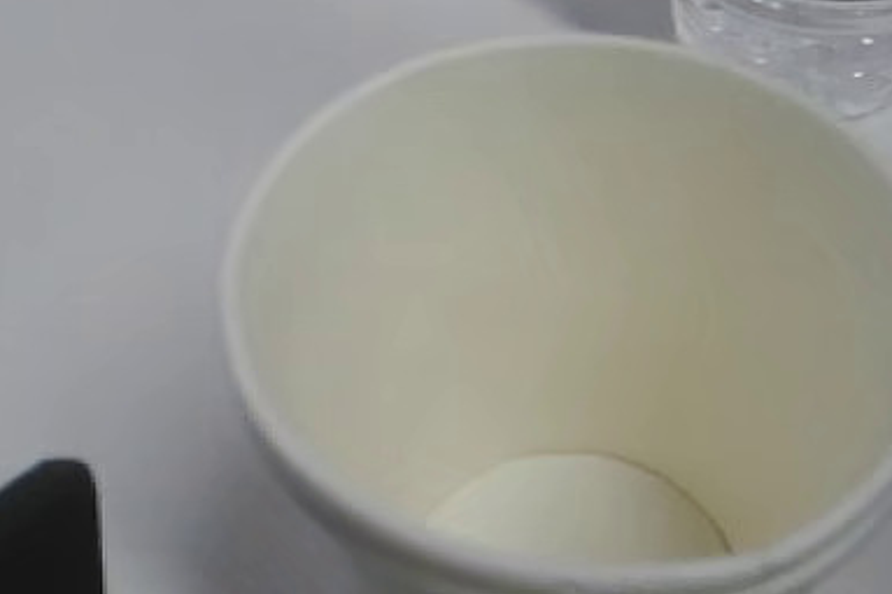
### Relative to where the hand is now, is the cup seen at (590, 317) left or right?
A: left B: right
B

### how far do the fingers have to go forward to get to the cup
A: 21 cm B: 2 cm C: 5 cm D: 10 cm
C

